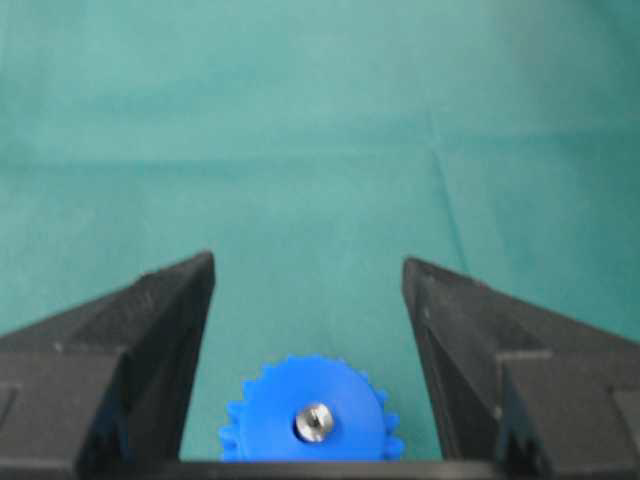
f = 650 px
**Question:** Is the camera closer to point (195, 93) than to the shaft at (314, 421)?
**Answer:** no

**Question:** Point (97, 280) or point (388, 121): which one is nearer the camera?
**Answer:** point (97, 280)

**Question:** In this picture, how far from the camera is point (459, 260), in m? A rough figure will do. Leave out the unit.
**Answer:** 0.31

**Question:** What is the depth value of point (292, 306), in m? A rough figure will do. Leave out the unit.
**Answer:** 0.29

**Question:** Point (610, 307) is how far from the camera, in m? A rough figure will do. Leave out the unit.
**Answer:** 0.29

